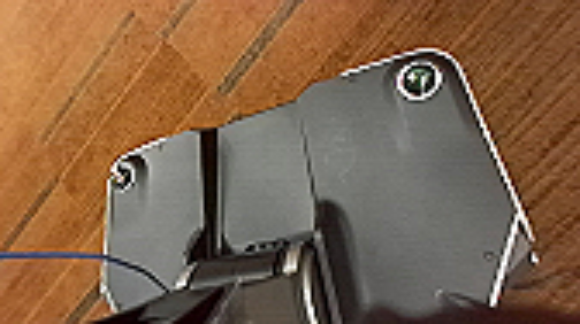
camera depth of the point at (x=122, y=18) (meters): 0.92
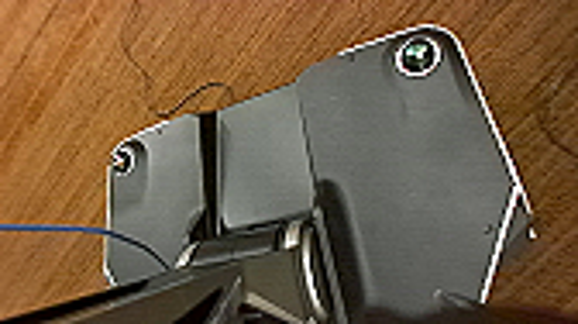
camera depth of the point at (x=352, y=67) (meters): 0.45
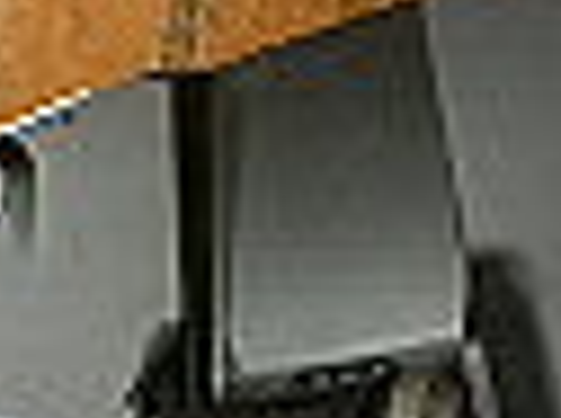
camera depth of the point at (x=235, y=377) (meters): 0.53
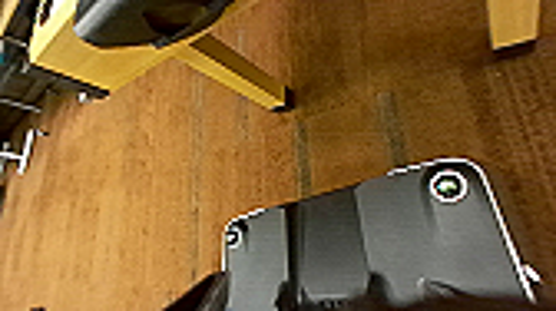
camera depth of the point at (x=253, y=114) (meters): 1.29
